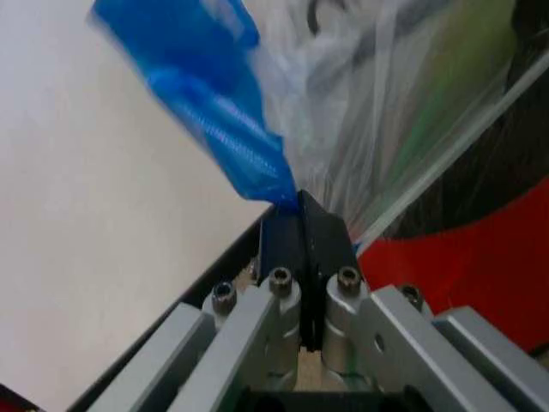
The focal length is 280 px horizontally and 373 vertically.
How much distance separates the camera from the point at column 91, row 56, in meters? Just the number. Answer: 0.411
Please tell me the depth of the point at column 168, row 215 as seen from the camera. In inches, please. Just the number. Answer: 20.3
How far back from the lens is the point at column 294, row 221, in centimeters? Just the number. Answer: 12.1
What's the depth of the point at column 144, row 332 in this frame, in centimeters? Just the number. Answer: 57.7
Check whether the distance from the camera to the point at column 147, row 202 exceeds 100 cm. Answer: No.
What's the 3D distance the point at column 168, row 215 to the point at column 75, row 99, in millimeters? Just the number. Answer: 196
